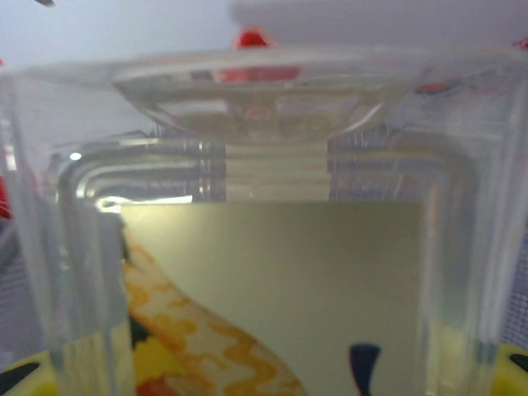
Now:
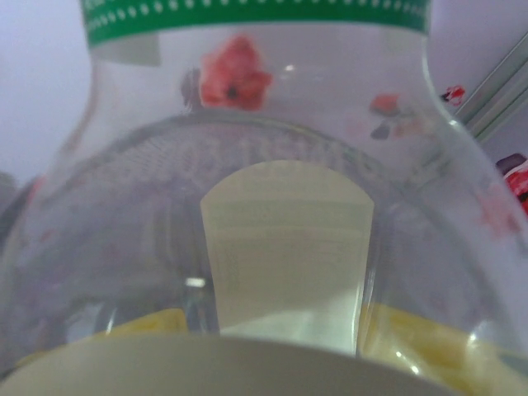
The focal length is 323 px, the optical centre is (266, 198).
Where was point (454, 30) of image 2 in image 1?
out of view
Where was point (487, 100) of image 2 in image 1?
out of view
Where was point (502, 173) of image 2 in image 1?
out of view
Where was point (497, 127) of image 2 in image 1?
out of view
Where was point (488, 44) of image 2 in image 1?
out of view
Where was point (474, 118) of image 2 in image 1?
out of view
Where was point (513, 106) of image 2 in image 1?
out of view
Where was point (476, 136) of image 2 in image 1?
out of view
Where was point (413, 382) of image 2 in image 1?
on the gripper
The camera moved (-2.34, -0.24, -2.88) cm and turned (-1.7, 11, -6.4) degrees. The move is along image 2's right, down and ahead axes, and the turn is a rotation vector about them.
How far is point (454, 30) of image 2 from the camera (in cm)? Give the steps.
In image 1: out of view, so can't triangulate
Estimated depth ≈ 29.1 cm
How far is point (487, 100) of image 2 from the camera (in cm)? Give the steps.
In image 1: out of view, so can't triangulate
Estimated depth ≈ 34.6 cm
